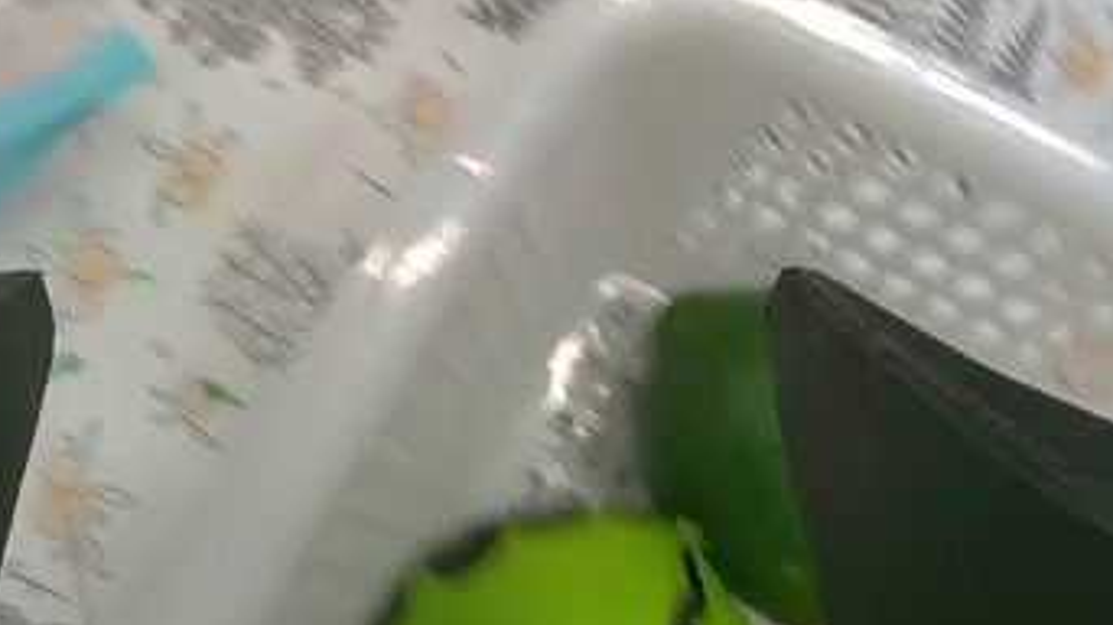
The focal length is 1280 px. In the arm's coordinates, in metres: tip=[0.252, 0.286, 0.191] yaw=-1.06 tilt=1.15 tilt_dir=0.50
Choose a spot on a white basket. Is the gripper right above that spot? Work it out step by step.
White basket: at (678, 43)
Where the gripper would land: (405, 363)
Error right in the image ≈ 0.049 m
Error up in the image ≈ 0.057 m
Image right, in the arm's axes = (cos(yaw), sin(yaw)) = (cos(-1.06), sin(-1.06)) = (0.489, -0.872)
Image up, in the arm's axes = (-sin(yaw), cos(yaw)) = (0.872, 0.489)
Move = error right × image right + error up × image up = 0.049 × (0.489, -0.872) + 0.057 × (0.872, 0.489) = (0.074, -0.015) m
Goal = tip + move = (0.252, 0.286) + (0.074, -0.015) = (0.326, 0.271) m
Distance to move = √(0.074² + (-0.015)²) = 0.076 m
Lined up (within 0.02 m)? 0.076 ≥ 0.02, so no
